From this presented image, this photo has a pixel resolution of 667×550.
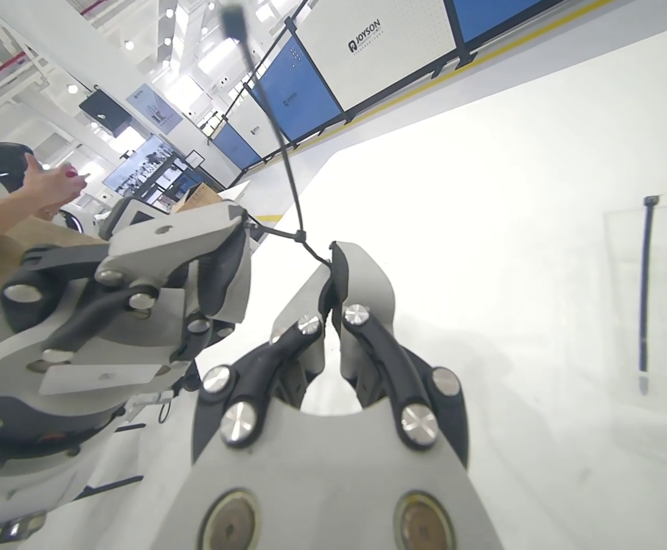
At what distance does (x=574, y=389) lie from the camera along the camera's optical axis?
0.131 metres

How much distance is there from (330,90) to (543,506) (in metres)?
3.199

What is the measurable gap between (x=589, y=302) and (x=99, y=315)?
256mm

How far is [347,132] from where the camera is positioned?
8.258ft

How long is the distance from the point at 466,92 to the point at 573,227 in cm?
187.5

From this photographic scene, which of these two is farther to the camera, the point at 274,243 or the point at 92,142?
the point at 92,142

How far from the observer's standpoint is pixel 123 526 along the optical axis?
52.00 inches

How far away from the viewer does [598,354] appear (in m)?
0.134

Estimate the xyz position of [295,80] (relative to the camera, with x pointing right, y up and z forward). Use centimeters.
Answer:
(-50.4, 208.6, 269.5)

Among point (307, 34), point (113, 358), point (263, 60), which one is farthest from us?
point (263, 60)

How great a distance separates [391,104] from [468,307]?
2529 millimetres

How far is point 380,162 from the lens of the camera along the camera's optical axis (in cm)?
43.2

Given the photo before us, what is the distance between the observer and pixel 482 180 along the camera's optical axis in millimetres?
261

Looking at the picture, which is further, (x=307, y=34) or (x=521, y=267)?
(x=307, y=34)

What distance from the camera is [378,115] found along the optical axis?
224.6 cm

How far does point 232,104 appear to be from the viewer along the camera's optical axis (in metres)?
3.492

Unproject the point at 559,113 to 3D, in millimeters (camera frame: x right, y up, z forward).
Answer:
(230, 156, 248)
